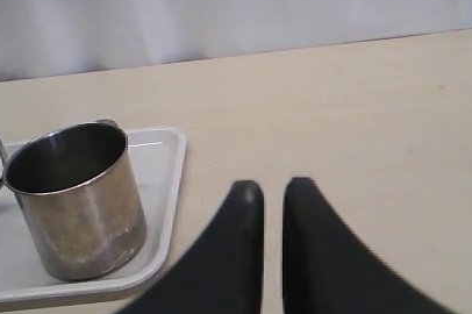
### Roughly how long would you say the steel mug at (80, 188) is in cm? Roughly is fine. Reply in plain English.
It comes to about 11cm.

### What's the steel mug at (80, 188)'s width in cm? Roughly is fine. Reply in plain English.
It measures about 8cm.

